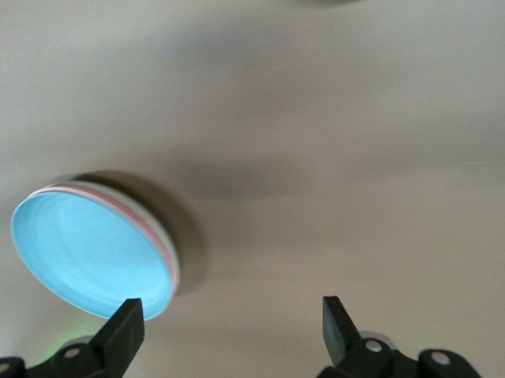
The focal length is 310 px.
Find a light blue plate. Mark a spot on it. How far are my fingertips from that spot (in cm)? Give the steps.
Where the fingertips would meet: at (234, 301), depth ≈ 16.4 cm
Light blue plate: at (91, 257), depth ≈ 37.8 cm
Forward = object depth - fingertip depth = 37.8 - 16.4 = 21.4 cm
Right of the fingertips ≈ -19.2 cm
Down from the fingertips ≈ 2.5 cm
Distance = √(forward² + right² + down²) = √(21.4² + (-19.2)² + 2.5²) = 28.9 cm
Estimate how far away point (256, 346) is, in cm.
43.3
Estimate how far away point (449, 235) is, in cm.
27.6
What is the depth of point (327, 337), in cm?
13.9
